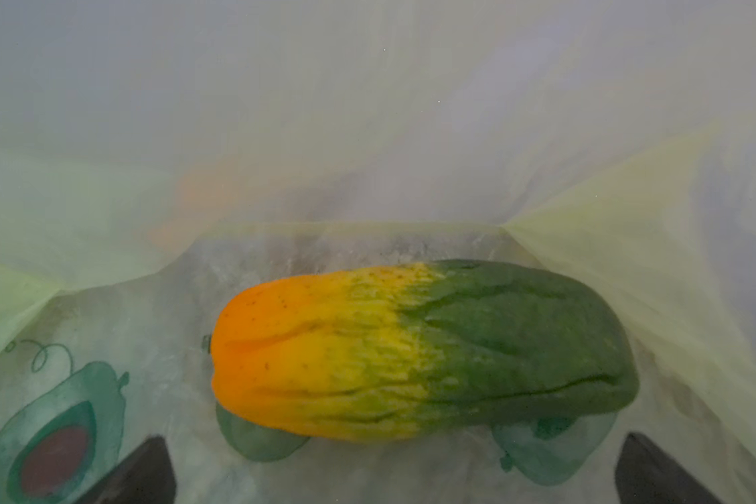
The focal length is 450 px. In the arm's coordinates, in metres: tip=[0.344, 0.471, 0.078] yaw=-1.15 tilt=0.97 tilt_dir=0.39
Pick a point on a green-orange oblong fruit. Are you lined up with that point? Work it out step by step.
Green-orange oblong fruit: at (420, 348)
Where the gripper would land if lowered straight down: (379, 463)
Offset right in the image: about 0.009 m
Offset up in the image: about 0.025 m
Image right, in the arm's axes = (cos(yaw), sin(yaw)) = (cos(-1.15), sin(-1.15)) = (0.408, -0.913)
Image up, in the arm's axes = (-sin(yaw), cos(yaw)) = (0.913, 0.408)
Move = offset right * image right + offset up * image up = 0.009 * (0.408, -0.913) + 0.025 * (0.913, 0.408) = (0.026, 0.002) m
Target = tip + move = (0.344, 0.471) + (0.026, 0.002) = (0.370, 0.473) m
Distance to move = sqrt(0.026^2 + 0.002^2) = 0.026 m
Lined up (within 0.02 m)? 0.026 >= 0.02, so no
